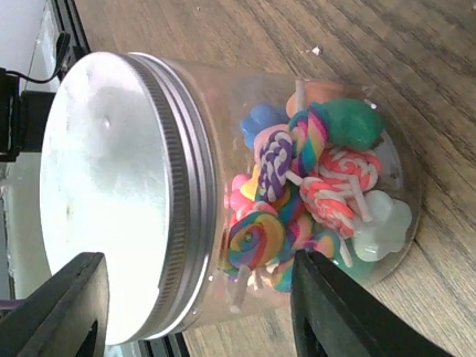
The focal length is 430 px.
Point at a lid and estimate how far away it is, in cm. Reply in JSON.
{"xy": [126, 170], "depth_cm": 11.1}
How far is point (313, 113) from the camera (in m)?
0.136
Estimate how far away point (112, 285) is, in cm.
11.5
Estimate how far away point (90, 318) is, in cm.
8.2
